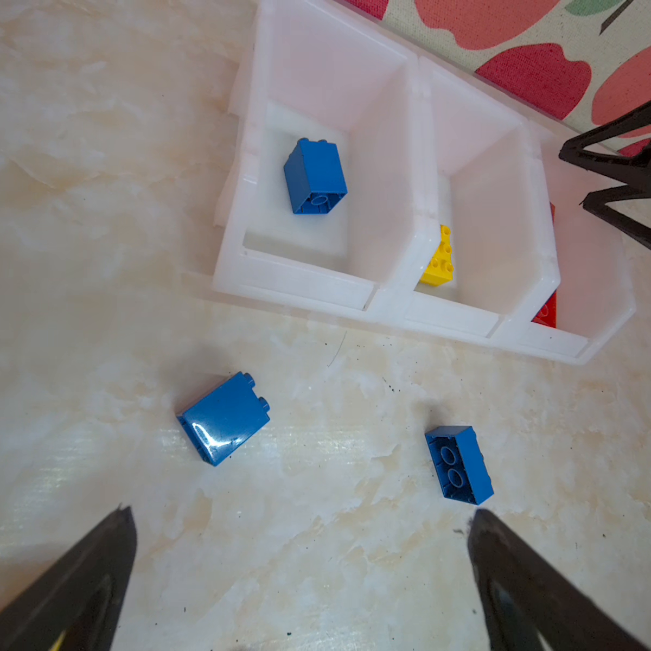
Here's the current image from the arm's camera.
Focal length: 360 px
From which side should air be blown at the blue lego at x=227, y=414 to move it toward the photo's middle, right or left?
left
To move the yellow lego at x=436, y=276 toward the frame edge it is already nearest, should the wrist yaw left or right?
left
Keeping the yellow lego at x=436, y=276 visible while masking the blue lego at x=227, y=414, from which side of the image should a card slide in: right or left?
left
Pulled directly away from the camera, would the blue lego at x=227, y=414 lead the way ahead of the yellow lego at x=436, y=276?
no
